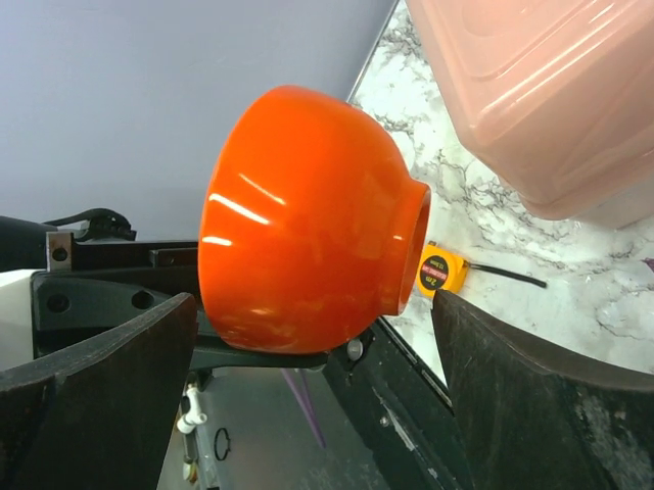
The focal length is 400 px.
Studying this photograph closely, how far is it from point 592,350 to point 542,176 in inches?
7.19

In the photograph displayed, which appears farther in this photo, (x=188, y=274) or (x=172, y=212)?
(x=172, y=212)

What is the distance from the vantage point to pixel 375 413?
50.2 centimetres

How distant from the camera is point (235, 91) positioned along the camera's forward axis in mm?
672

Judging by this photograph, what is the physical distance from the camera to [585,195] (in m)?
0.25

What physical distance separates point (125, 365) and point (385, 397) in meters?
0.45

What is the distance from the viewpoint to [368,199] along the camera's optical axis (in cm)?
13.4

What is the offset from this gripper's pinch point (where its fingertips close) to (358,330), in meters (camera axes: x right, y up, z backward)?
(0.017, -0.012, -0.004)

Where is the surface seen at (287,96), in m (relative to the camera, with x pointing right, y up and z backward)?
(-0.015, 0.052, -0.139)

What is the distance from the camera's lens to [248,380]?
2.549 feet

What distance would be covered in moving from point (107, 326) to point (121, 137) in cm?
55.5

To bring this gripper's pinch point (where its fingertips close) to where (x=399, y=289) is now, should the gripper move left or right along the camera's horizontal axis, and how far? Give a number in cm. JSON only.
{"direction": "right", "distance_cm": 3.1}

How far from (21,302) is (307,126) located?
14.5cm

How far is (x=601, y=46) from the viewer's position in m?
0.18

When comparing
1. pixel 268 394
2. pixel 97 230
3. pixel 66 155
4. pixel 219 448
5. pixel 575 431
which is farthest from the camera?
pixel 219 448

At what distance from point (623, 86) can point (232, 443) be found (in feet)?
2.67

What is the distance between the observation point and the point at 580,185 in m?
0.25

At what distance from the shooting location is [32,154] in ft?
1.93

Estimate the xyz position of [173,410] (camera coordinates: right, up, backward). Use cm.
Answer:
(-4.8, -5.0, -12.2)

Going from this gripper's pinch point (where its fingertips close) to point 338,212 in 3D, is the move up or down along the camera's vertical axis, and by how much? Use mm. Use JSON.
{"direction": "up", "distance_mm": 31}

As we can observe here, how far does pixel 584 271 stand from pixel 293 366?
11.71 inches

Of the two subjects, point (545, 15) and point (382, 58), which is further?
point (382, 58)

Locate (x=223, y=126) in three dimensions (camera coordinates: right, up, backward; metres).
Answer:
(-0.184, 0.209, -0.691)

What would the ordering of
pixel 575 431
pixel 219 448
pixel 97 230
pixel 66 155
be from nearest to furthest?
1. pixel 575 431
2. pixel 97 230
3. pixel 66 155
4. pixel 219 448

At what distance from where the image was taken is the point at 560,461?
0.07 m

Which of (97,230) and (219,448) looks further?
(219,448)

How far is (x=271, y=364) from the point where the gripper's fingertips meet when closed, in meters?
0.04
